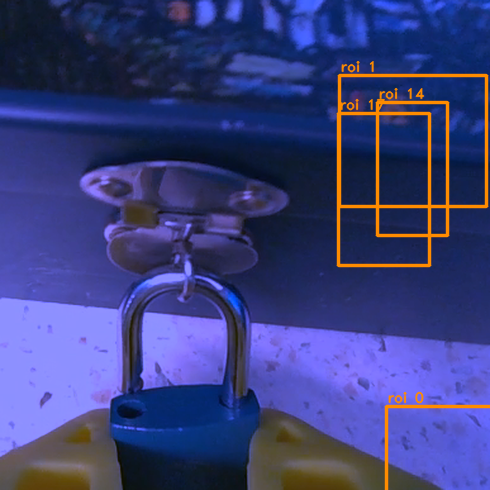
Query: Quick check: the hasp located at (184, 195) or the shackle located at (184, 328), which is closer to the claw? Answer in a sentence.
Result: In the comparison of the hasp located at (184, 195) and the shackle located at (184, 328), the gripper's nearest is the shackle.
